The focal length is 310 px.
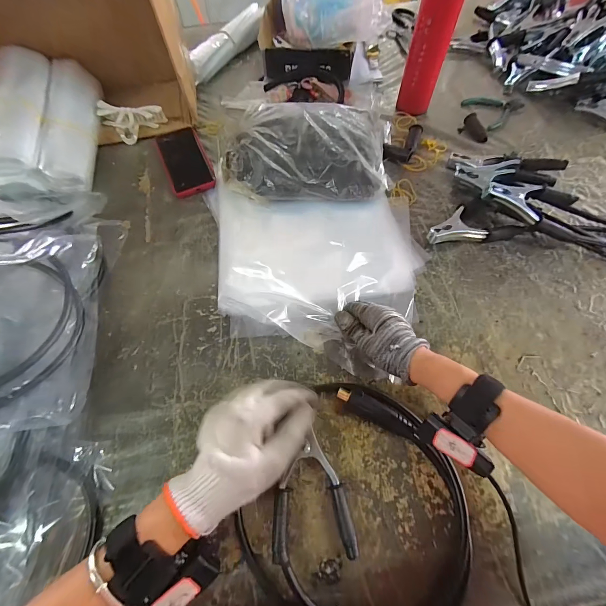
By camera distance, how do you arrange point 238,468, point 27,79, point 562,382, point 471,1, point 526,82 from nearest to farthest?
point 238,468, point 562,382, point 27,79, point 526,82, point 471,1

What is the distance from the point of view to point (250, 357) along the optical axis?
399mm

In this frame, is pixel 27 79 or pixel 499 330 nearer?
pixel 499 330

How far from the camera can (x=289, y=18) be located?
2.150ft

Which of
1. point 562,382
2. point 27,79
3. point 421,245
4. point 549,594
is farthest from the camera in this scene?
point 27,79

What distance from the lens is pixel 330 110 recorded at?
1.722 ft

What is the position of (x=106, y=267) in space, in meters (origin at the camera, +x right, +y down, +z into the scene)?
(-0.298, -0.054, 0.465)

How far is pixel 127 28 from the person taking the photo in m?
0.569

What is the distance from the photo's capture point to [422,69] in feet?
1.819

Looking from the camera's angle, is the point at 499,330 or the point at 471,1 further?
the point at 471,1

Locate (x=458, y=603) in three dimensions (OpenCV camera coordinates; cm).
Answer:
(14.5, 28.1, 28.7)

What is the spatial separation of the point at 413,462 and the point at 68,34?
0.907 meters

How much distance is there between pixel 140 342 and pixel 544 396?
0.515 metres

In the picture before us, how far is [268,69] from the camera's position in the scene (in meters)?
0.642

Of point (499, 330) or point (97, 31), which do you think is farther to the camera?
point (97, 31)

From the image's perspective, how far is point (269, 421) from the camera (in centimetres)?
27.6

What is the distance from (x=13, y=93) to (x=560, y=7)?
1227 mm

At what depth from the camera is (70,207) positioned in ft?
1.617

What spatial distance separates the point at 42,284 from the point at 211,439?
323 millimetres

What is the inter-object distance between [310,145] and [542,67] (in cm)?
54.4

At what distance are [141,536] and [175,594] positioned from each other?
66 millimetres

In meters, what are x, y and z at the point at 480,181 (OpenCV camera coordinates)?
(0.273, -0.188, 0.474)

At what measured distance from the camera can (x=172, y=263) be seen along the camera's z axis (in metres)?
0.471
